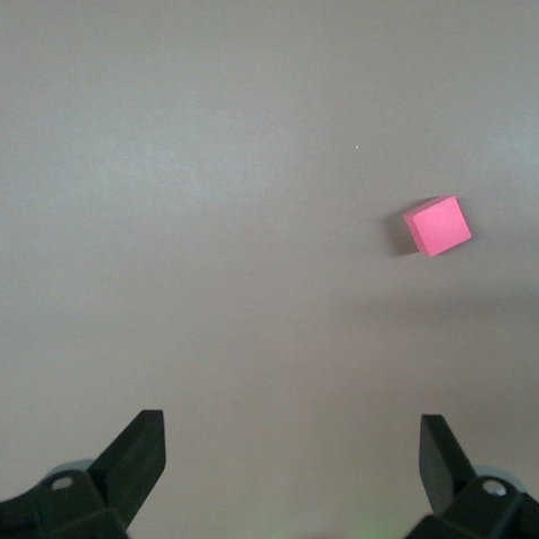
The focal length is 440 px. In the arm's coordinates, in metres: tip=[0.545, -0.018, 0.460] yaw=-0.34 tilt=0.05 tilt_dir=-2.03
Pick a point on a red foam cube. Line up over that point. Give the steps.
Red foam cube: at (437, 225)
Where the gripper would land: (315, 273)
Offset right in the image ~ 0.158 m
Offset up in the image ~ 0.069 m
Image right, in the arm's axes = (cos(yaw), sin(yaw)) = (cos(-0.34), sin(-0.34)) = (0.943, -0.333)
Image up, in the arm's axes = (-sin(yaw), cos(yaw)) = (0.333, 0.943)
Move = offset right * image right + offset up * image up = 0.158 * (0.943, -0.333) + 0.069 * (0.333, 0.943) = (0.172, 0.012) m
Goal = tip + move = (0.545, -0.018) + (0.172, 0.012) = (0.717, -0.006) m
Length of the move = sqrt(0.172**2 + 0.012**2) = 0.172 m
Lined up to begin with (within 0.02 m)? 0.172 >= 0.02, so no
